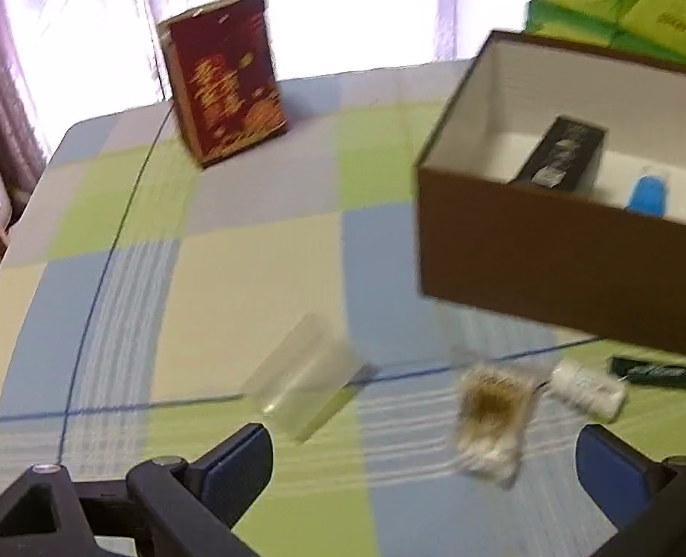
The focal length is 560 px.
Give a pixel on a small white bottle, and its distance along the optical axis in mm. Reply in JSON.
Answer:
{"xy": [586, 389], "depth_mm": 313}

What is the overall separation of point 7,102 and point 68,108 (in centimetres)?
18.3

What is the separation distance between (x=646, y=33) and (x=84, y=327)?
0.625m

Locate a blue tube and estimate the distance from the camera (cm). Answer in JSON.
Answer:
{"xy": [646, 192], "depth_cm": 42.6}

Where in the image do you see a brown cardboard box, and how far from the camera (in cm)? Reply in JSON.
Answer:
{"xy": [616, 276], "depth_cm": 31.6}

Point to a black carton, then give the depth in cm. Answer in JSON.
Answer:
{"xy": [560, 154], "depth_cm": 38.3}

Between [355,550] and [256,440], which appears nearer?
[256,440]

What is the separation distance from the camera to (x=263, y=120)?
556 millimetres

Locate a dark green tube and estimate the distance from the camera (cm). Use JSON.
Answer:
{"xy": [661, 374], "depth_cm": 32.4}

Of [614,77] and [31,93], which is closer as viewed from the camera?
[614,77]

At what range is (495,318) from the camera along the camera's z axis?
1.272 feet

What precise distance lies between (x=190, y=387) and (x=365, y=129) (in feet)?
1.097

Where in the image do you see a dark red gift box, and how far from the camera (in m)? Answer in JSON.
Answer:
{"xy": [226, 79], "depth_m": 0.495}

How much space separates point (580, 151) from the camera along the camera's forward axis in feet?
1.262

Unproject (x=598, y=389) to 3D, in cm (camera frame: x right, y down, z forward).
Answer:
(15.6, 6.8, 31.0)

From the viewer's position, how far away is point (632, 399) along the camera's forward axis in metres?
0.325

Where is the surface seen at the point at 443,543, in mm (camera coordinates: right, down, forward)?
(53, 149, 283)

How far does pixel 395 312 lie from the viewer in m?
0.403

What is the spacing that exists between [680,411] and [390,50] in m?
1.399

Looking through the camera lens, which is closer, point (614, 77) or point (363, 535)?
point (363, 535)

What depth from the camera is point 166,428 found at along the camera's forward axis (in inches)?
14.02

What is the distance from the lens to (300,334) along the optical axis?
0.399 metres

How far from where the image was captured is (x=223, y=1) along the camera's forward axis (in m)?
0.468
